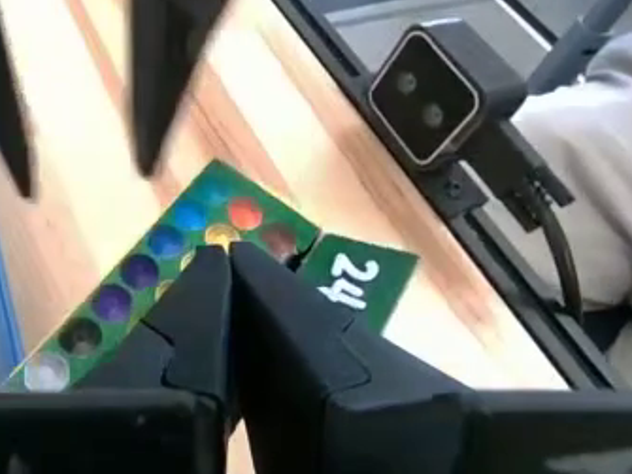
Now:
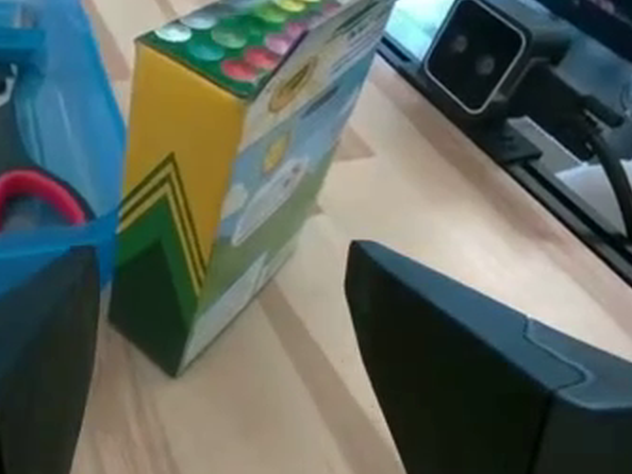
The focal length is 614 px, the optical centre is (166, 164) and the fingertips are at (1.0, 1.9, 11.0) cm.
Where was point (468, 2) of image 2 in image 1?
[418, 39]
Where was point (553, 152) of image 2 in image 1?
[498, 210]
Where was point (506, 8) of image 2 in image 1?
[457, 53]
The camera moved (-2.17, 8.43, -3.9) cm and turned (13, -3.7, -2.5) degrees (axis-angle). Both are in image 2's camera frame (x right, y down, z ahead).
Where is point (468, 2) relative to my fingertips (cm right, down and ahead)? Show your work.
Same point in image 1: (418, 39)
Lens distortion: small
Corrected for the turn = (418, 39) rotated by (-13, 3.7, 2.5) degrees = (463, 190)
Shift in y = 190 - 2 = 188 px
Pixels from centre = 190 - 164 = 26 px
Depth = (focal length * move down - pixels from centre * move ahead) / shift = (614 * 8.43 - 26 * (-3.9)) / 188 = (5176.02 - (-101.4)) / 188 = 5277.42 / 188 = 28.1 cm
Right of the camera ≈ 14.0 cm
Down from the camera ≈ -7.5 cm
From the fingertips = (right, down, depth) - fingertips = (14.0, -7.5, 28.1) - (1.0, 1.9, 11.0) = (13.0, -9.4, 17.1) cm
Between the fingers? no
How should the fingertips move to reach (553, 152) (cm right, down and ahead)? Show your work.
Same point in image 1: (498, 210)
Lens distortion: small
Corrected for the turn = (498, 210) rotated by (-13, 3.7, 2.5) degrees = (563, 377)
Shift in y = 377 - 152 = 225 px
Pixels from centre = 377 - 164 = 213 px
Depth = (focal length * move down - pixels from centre * move ahead) / shift = (614 * 8.43 - 213 * (-3.9)) / 225 = (5176.02 - (-830.7)) / 225 = 6006.72 / 225 = 26.7 cm
Right of the camera ≈ 17.0 cm
Down from the camera ≈ -0.5 cm
From the fingertips = (right, down, depth) - fingertips = (17.0, -0.5, 26.7) - (1.0, 1.9, 11.0) = (16.0, -2.4, 15.7) cm
Between the fingers? no
